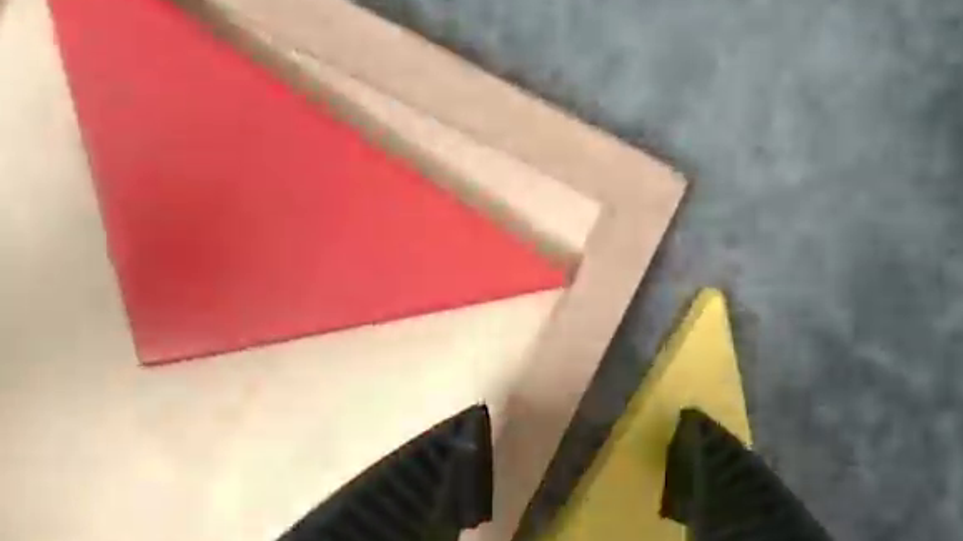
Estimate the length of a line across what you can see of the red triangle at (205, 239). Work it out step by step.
True size ≈ 4.7 cm
Edge pixels: (135, 344), (302, 95)
Apparent size = √((302 − 135)² + (344 − 95)²) = 300 px
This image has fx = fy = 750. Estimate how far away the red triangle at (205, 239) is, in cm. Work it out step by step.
Distance = focal length × true size ÷ apparent size = 750 × 4.7 ÷ 300 = 11.8 cm
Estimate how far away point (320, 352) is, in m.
0.128
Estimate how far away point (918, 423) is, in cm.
13.5
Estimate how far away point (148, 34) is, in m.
0.115
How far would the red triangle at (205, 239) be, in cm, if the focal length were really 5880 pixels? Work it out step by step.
Distance = focal length × true size ÷ apparent size = 5880 × 4.7 ÷ 300 = 92.1 cm
